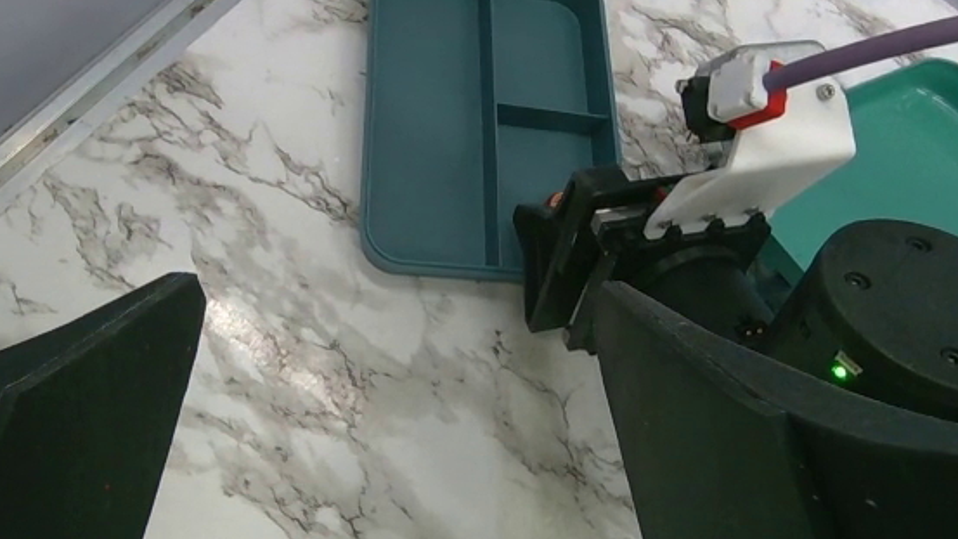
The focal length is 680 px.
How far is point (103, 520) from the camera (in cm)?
10.6
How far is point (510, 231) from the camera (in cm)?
40.3
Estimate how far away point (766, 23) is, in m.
0.520
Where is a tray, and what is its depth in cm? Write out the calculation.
Pixel: (491, 103)
Edge pixels: (367, 108), (614, 120)
Size in the image = sqrt((614 - 367)**2 + (120 - 108)**2) = 247 px
Physical size ~ 15.6 cm
Depth = focal length * physical size / size in the image = 680 * 15.6 / 247 = 42.9 cm
